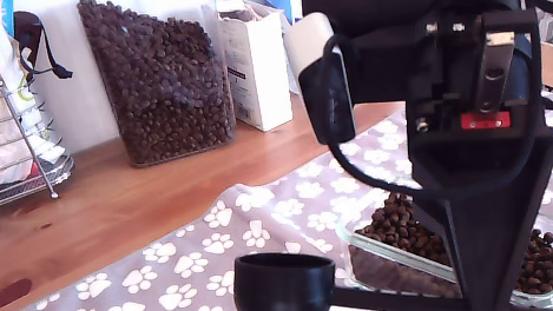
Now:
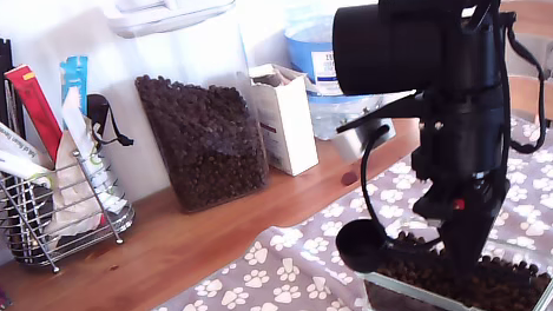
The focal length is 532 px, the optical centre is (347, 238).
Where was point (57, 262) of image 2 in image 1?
out of view
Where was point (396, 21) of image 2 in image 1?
moved
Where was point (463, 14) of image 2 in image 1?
out of view
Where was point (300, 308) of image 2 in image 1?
hidden
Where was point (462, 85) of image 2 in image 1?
moved
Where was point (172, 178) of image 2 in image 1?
[120, 124]
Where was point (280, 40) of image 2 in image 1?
out of view
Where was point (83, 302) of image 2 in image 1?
[4, 264]
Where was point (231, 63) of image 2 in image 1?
out of view
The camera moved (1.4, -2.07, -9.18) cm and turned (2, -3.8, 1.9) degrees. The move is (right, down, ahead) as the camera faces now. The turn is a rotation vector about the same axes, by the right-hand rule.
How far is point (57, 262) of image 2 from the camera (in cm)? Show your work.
Same point in image 1: out of view, so can't triangulate
Depth by eye ≈ 71.7 cm
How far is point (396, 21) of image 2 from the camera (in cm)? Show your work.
Same point in image 1: it moved, so can't triangulate
Depth by eye ≈ 34.9 cm
